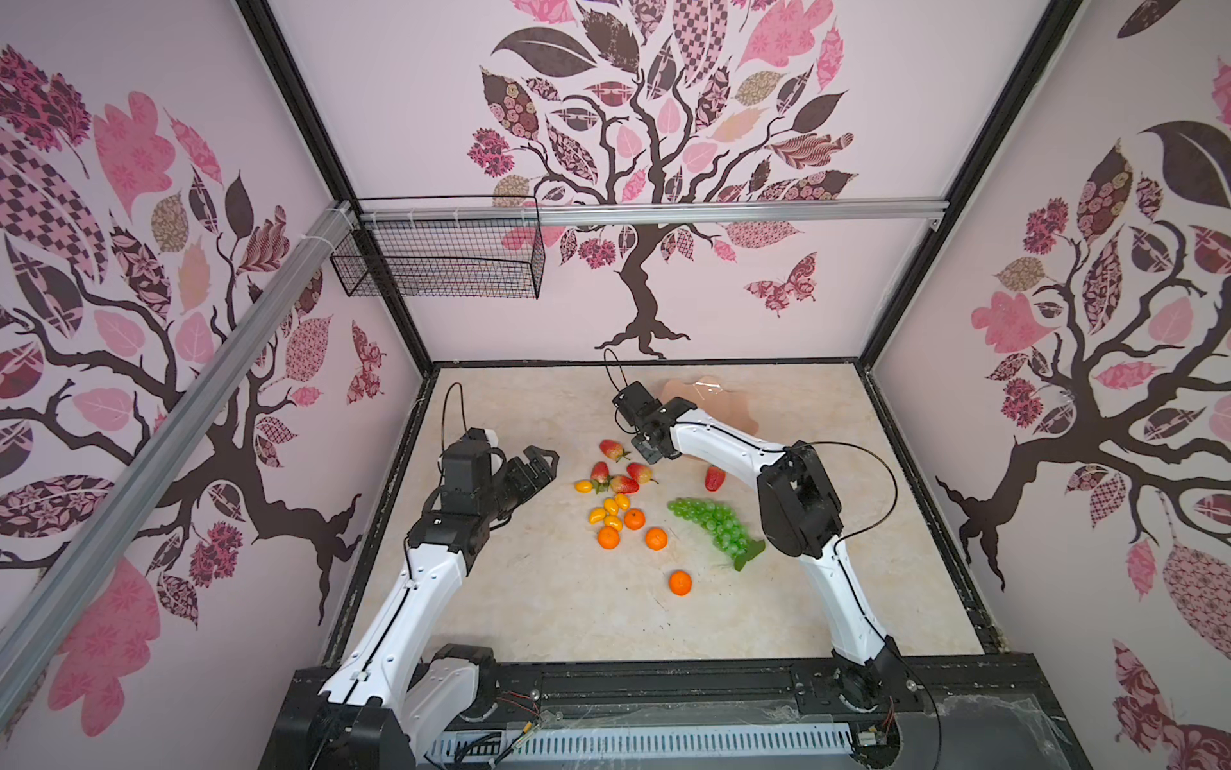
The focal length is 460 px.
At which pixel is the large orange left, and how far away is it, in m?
(608, 537), 0.904 m
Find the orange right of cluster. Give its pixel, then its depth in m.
(656, 539), 0.897 m
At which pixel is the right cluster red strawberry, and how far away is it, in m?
(642, 474), 0.989 m
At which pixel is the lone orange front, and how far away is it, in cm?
(680, 582), 84.3 cm
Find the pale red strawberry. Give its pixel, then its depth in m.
(622, 484), 0.979 m
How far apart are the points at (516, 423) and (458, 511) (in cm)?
50.0
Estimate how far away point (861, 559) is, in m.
0.902
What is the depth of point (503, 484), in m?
0.708
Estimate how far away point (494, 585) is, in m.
0.877
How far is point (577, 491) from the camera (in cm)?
99.2
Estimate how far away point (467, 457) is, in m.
0.608
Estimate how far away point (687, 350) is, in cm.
124.3
